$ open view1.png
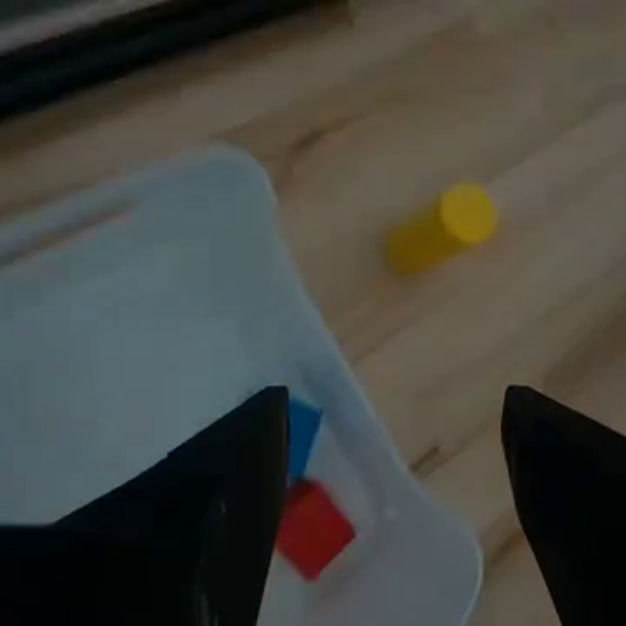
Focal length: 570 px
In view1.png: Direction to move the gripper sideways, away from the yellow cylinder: left.
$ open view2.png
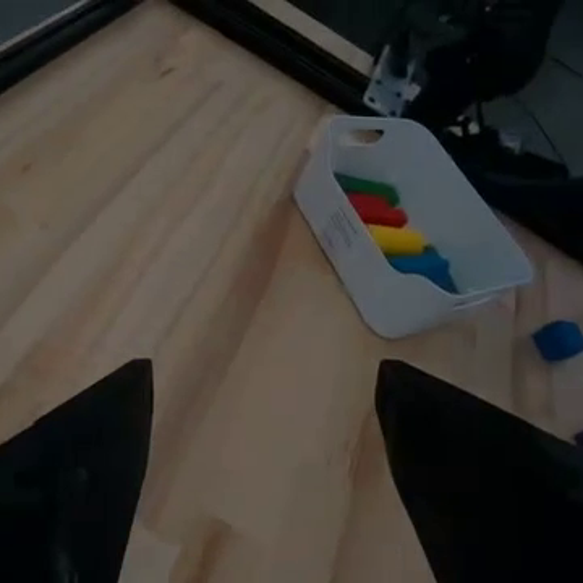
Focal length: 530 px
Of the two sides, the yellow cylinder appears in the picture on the right.
